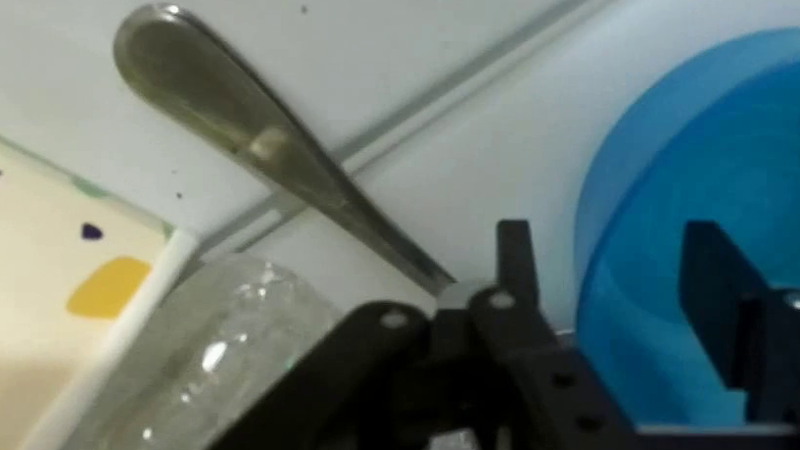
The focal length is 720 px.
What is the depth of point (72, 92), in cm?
17.7
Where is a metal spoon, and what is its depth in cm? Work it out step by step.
Location: (183, 71)
Opposite edges: (127, 18), (426, 289)
Apparent size = √((426 - 127)² + (289 - 18)²) = 404 px
Actual size ≈ 10.4 cm
Depth = focal length × actual size / apparent size = 720 × 10.4 / 404 = 18.5 cm
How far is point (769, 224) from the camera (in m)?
0.216
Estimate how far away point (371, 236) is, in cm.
19.7
